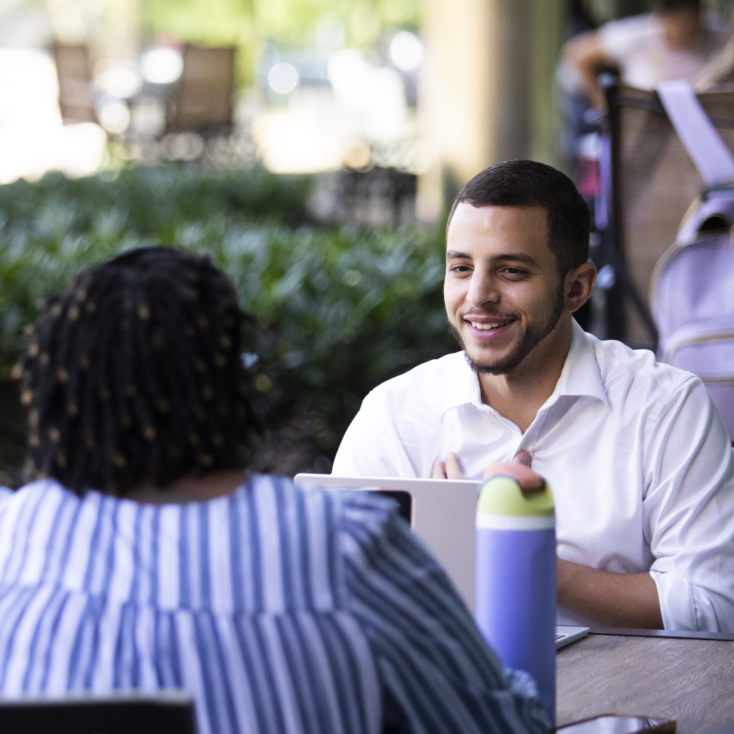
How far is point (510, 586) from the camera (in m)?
3.560
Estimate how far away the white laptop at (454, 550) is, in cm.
372.5
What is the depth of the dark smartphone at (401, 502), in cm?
368.0
